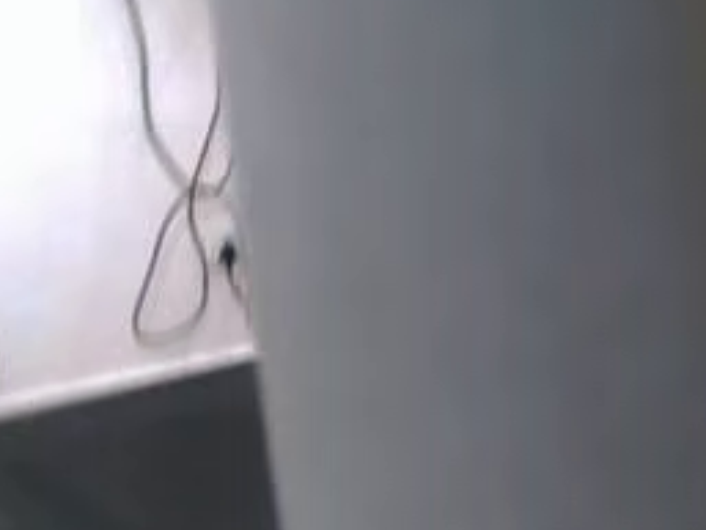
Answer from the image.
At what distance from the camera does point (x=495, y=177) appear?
About 4.7 centimetres
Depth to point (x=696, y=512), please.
About 4.6 centimetres
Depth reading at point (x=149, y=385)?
About 54.2 centimetres
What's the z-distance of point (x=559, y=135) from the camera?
About 4.5 centimetres
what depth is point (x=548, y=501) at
About 5.0 centimetres
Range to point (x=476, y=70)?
About 4.7 centimetres
